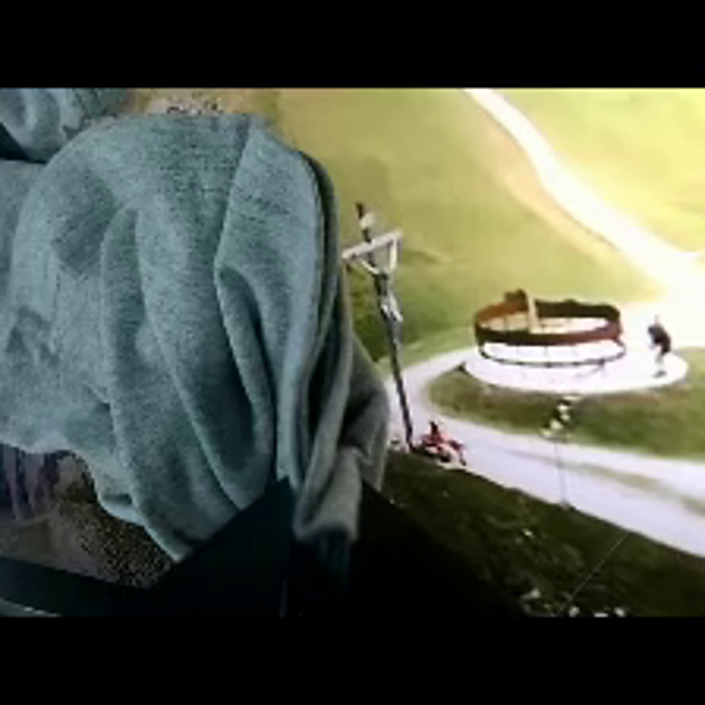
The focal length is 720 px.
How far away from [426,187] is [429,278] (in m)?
0.029

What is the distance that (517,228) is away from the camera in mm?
216

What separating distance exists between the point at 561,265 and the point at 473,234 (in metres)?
0.029

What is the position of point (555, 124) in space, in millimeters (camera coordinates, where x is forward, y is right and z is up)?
(201, 69, 74)

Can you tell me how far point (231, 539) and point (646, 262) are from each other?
0.442ft

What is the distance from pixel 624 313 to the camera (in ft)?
0.666

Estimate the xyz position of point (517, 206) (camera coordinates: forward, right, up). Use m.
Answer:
(0.214, 0.063, 0.055)

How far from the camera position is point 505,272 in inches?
8.76

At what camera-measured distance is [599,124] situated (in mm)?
194

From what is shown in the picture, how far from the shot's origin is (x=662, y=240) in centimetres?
19.1

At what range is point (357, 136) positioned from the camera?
24.3cm

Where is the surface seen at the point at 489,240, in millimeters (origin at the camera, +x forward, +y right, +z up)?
(223, 56, 47)

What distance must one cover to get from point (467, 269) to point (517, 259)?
1.7 centimetres

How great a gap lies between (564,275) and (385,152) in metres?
0.072

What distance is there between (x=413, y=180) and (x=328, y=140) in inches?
1.45

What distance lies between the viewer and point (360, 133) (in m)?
0.242

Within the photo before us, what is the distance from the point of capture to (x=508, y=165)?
0.697 feet

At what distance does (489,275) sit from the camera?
0.226 m
